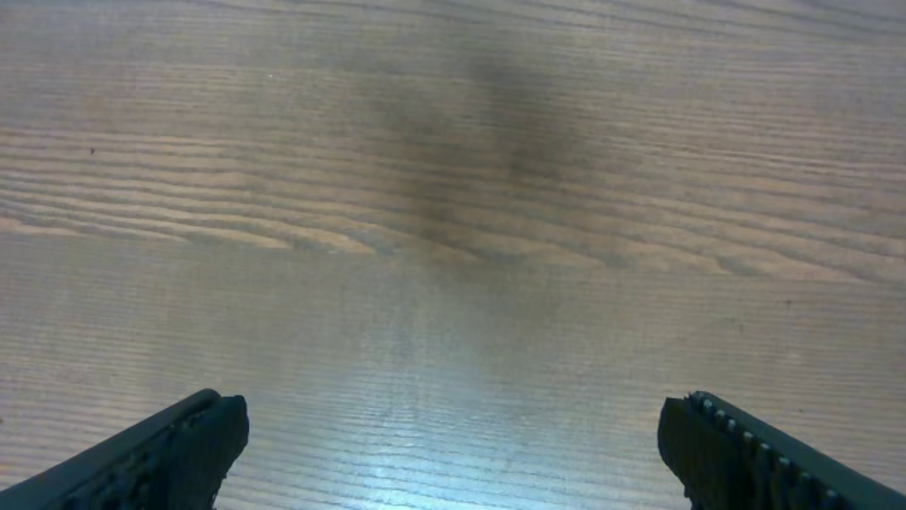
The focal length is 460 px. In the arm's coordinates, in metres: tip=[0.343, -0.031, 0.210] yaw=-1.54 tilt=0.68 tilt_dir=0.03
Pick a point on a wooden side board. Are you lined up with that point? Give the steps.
Wooden side board: at (455, 384)
Where the gripper would land if lowered vertically: (453, 379)
Offset right in the image ≈ 0.001 m
Offset up in the image ≈ -0.004 m
Image right, in the arm's axes = (cos(yaw), sin(yaw)) = (cos(-1.54), sin(-1.54)) = (0.031, -1.000)
Image up, in the arm's axes = (-sin(yaw), cos(yaw)) = (1.000, 0.031)
Move = offset right * image right + offset up * image up = 0.001 * (0.031, -1.000) + (-0.004) * (1.000, 0.031) = (-0.004, -0.001) m
Target = tip + move = (0.343, -0.031) + (-0.004, -0.001) = (0.339, -0.032) m
Length of the move = sqrt((-0.004)^2 + (-0.001)^2) = 0.004 m
Lined up (within 0.02 m)? 0.004 < 0.02, so yes
